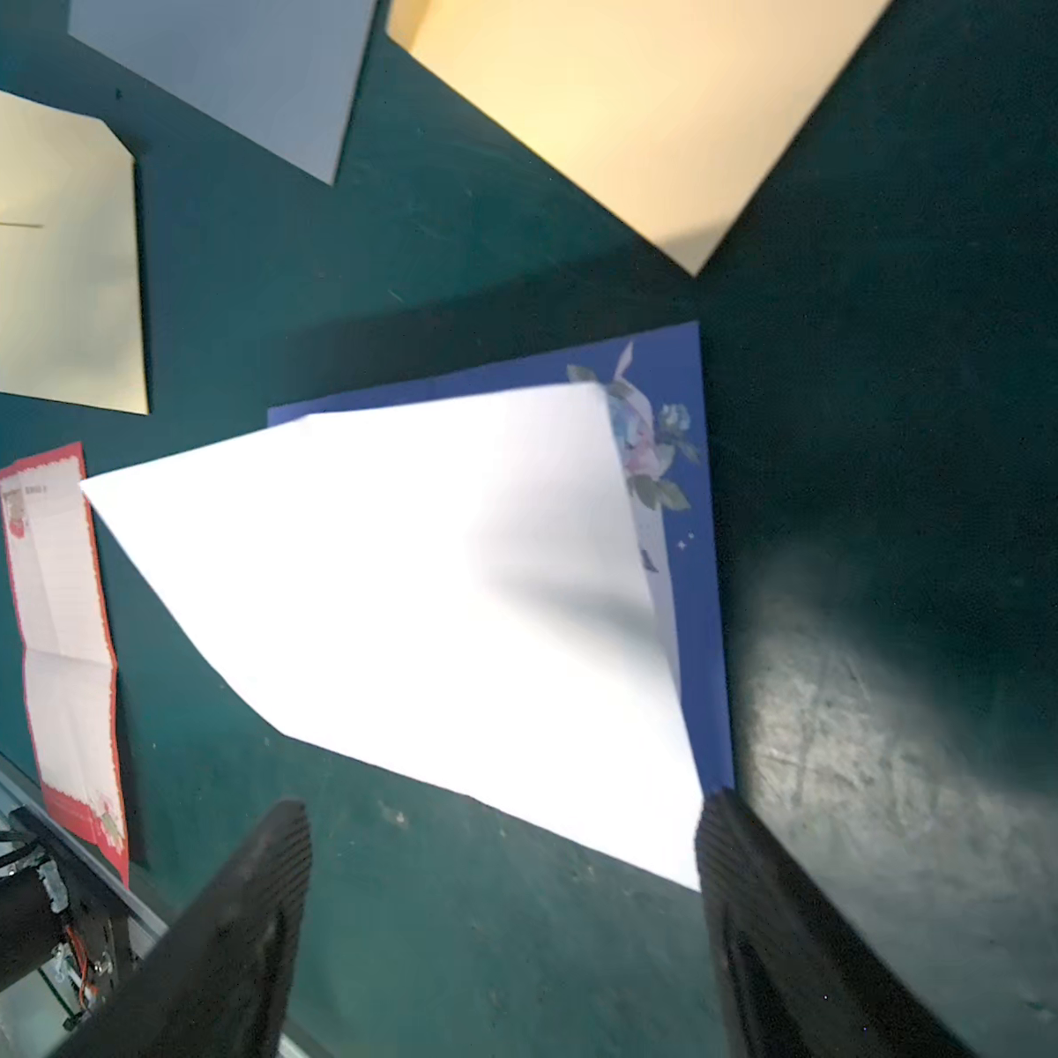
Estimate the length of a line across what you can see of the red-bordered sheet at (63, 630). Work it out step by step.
Physical size: about 24.2 cm
Opposite edges: (41, 454), (91, 842)
Size in pixels = sqrt((91 - 41)^2 + (842 - 454)^2) = 391 px
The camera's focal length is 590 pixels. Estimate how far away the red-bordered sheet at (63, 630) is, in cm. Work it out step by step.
Distance from the camera = focal length * physical size / size in pixels = 590 * 24.2 / 391 = 36.5 cm
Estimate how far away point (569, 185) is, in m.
0.146
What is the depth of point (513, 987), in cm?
18.9
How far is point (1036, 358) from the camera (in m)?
0.100
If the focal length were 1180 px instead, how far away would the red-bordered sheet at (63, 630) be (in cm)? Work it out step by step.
Distance from the camera = focal length * physical size / size in pixels = 1180 * 24.2 / 391 = 73.0 cm
